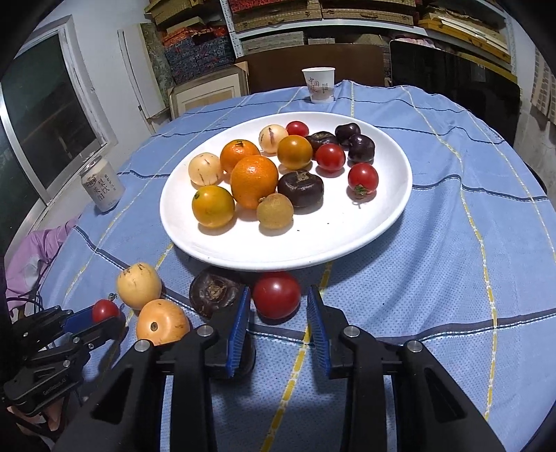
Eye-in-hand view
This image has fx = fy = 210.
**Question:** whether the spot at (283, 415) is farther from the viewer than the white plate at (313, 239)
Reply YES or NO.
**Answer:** NO

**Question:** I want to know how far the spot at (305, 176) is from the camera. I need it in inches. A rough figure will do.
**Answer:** Approx. 7 in

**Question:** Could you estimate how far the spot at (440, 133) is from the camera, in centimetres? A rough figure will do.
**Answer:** Approx. 27 cm

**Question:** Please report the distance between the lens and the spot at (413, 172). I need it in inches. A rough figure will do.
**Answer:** Approx. 8 in

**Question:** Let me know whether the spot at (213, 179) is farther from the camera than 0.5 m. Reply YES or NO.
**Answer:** NO

